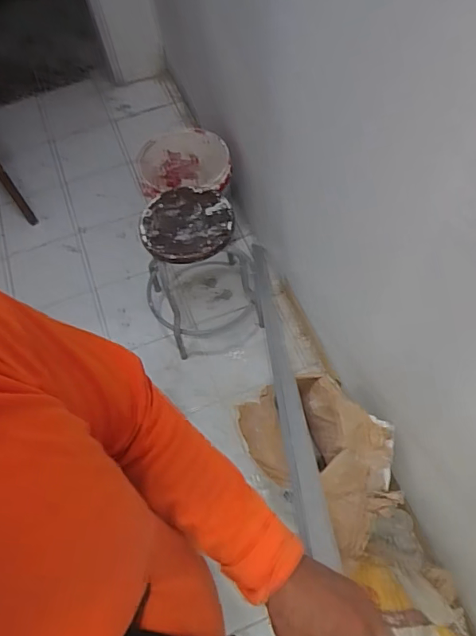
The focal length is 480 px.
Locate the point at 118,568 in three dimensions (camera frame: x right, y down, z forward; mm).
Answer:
(-69, 144, 273)

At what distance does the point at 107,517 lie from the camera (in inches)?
11.02

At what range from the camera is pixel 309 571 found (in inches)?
17.84

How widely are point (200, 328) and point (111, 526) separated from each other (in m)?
1.433

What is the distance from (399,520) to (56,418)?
46.16 inches

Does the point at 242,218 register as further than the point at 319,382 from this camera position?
Yes

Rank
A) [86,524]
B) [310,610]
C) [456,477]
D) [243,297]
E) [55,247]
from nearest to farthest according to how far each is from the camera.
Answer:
1. [86,524]
2. [310,610]
3. [456,477]
4. [243,297]
5. [55,247]

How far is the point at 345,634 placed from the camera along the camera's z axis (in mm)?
415

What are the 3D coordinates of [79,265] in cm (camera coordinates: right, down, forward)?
(-64.2, -21.4, 192.4)

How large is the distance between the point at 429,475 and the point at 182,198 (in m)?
1.003

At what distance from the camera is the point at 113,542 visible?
0.909 feet

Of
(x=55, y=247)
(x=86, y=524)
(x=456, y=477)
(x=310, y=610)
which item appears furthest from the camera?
(x=55, y=247)

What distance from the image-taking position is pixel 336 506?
108.1cm

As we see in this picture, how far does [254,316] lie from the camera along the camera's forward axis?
168.2 cm

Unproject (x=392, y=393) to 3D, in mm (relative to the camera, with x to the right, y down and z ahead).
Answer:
(415, 202, 1280)

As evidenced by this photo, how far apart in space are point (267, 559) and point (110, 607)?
216 millimetres

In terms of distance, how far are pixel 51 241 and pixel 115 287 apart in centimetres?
38.5

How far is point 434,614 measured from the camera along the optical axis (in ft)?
3.420

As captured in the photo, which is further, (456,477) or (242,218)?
(242,218)

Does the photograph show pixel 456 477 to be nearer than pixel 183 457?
No

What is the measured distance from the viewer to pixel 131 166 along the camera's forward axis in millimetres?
2137

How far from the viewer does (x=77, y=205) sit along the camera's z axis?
6.690 ft

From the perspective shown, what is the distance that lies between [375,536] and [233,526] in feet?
3.278
